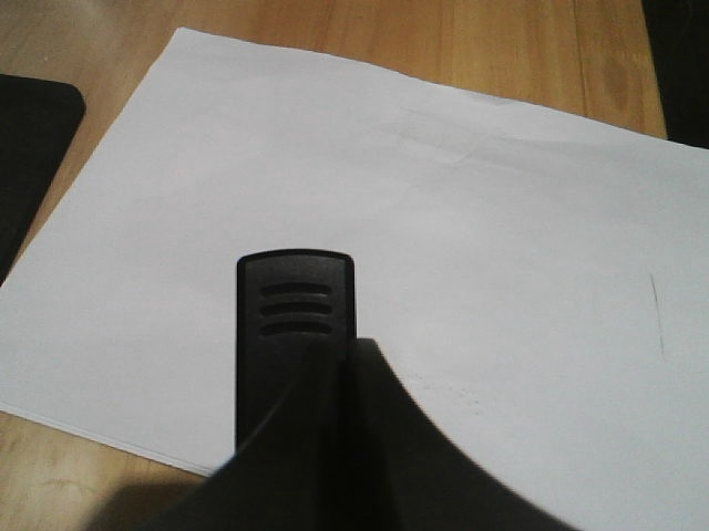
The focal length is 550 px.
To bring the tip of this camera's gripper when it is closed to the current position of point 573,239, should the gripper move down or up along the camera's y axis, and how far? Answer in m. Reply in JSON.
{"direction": "up", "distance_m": 0.033}

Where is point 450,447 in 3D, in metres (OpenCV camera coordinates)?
(0.016, 0.028, 0.078)

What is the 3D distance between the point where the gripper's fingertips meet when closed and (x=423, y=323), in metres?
0.115

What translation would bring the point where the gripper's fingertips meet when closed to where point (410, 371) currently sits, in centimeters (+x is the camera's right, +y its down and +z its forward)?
(2.8, 2.0, 10.0)

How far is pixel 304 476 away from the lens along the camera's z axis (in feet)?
0.227

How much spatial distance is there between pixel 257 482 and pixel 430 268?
0.599 ft

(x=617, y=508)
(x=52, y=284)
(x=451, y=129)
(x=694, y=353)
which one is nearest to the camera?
(x=617, y=508)

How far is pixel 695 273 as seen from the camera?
0.240 m

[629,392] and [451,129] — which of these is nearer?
[629,392]

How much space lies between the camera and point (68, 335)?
0.234 meters

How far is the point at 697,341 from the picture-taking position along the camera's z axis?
22.5 centimetres

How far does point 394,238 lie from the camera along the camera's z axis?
0.251 m

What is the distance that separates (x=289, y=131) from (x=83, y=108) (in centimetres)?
10.5

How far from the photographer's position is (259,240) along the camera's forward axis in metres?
0.253

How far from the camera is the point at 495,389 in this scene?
216mm

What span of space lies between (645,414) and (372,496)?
187 millimetres

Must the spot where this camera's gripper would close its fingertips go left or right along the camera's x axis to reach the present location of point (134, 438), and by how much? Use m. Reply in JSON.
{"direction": "left", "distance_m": 0.079}

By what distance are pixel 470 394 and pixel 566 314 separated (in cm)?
5.5

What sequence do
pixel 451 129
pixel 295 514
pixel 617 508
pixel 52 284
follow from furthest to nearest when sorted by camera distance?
1. pixel 451 129
2. pixel 52 284
3. pixel 617 508
4. pixel 295 514

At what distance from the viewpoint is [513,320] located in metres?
0.230

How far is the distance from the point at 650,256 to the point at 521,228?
56 millimetres

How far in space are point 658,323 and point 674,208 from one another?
0.201ft

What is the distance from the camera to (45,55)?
0.312 m

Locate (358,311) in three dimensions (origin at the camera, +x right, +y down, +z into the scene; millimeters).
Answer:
(8, 28, 233)

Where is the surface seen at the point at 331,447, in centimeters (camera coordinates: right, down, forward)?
(-0.1, 2.9, 7.9)

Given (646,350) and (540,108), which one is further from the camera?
(540,108)

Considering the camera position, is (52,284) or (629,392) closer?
(629,392)
